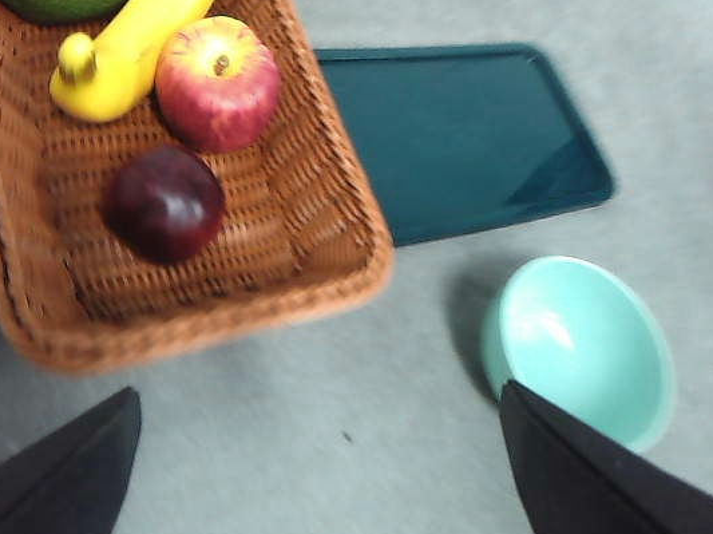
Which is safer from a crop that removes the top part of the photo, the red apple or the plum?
the plum
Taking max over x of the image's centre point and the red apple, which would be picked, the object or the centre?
the centre
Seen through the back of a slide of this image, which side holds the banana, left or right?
right
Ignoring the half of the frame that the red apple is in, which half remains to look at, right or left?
right
